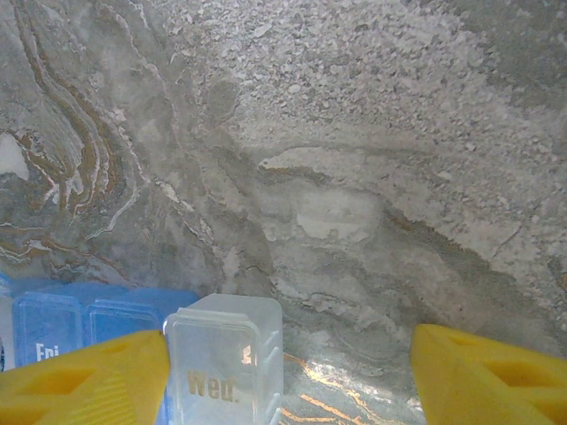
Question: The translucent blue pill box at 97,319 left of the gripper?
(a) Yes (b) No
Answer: (a)

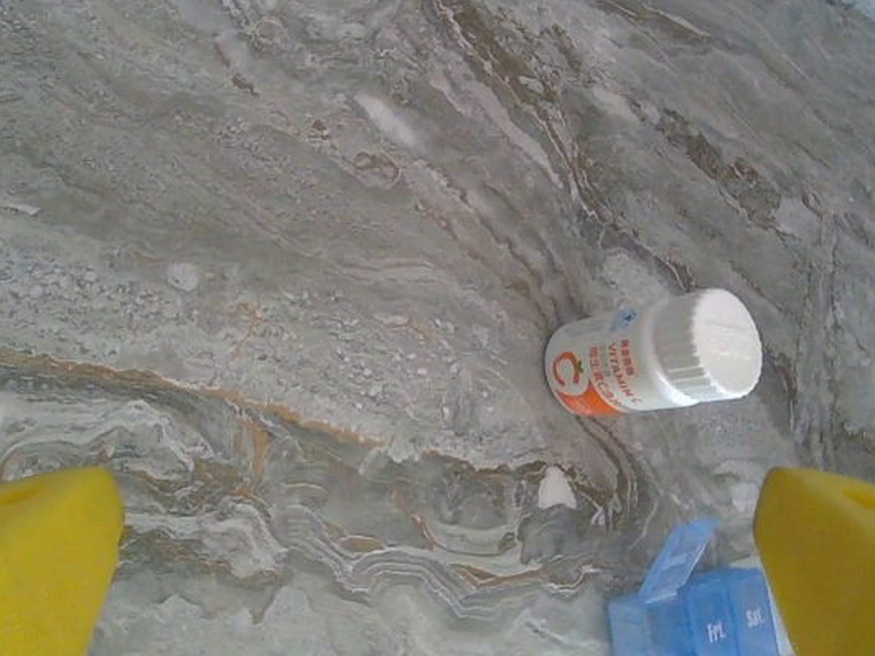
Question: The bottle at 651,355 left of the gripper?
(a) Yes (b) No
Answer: (b)

